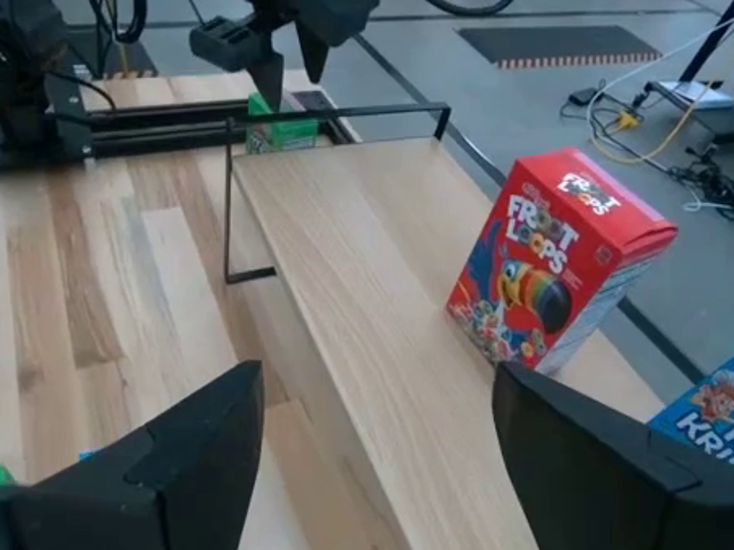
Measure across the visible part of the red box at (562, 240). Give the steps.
Actual size ≈ 12.2 cm
Edge pixels: (479, 347), (611, 178)
Apparent size = √((611 - 479)² + (347 - 178)²) = 214 px
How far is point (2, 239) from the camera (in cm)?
51.5
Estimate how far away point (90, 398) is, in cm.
42.2
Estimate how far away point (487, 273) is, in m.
0.302
